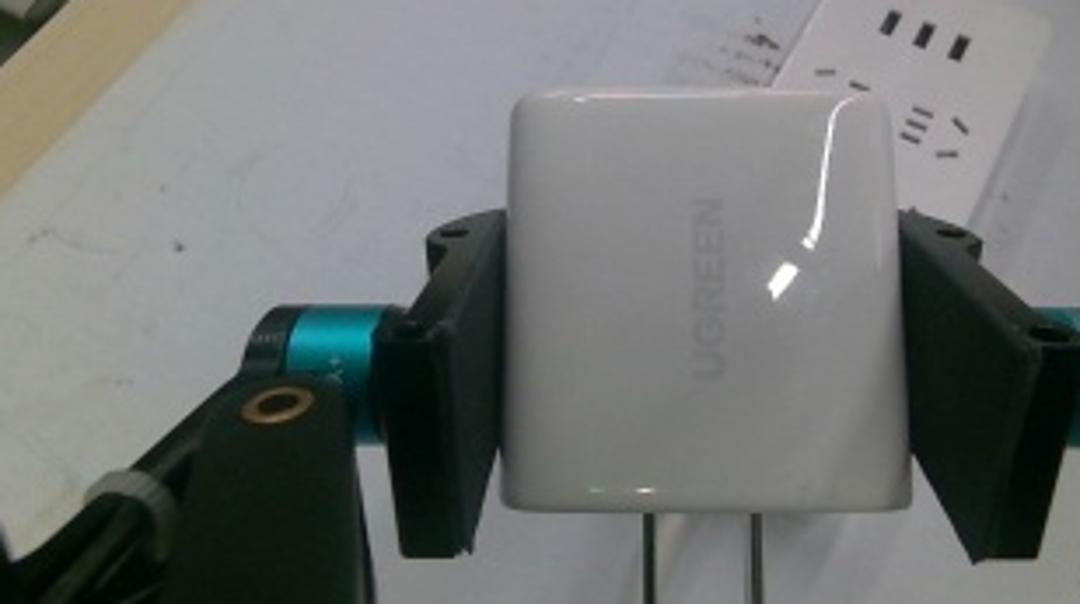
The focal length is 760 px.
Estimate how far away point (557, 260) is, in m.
0.093
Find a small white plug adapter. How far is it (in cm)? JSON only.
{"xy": [704, 322], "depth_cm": 9.0}
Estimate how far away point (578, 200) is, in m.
0.093
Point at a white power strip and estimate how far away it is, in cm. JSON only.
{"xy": [910, 40], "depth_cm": 29.4}
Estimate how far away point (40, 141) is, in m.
0.348
